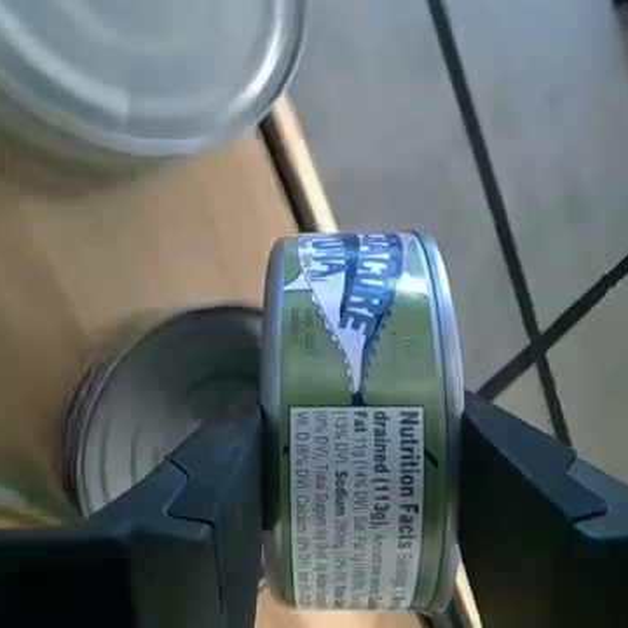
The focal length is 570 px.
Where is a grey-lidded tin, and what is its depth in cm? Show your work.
Position in the image: (361, 389)
Opposite edges: (271, 423), (457, 423)
Apparent size = 457 - 271 = 186 px
Physical size ≈ 2.9 cm
Distance = focal length * physical size / apparent size = 570 * 2.9 / 186 = 8.9 cm
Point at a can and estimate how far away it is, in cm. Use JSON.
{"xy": [82, 88], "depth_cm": 11.0}
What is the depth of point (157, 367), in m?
0.15
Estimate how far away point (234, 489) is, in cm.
6.9
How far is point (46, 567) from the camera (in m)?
0.04
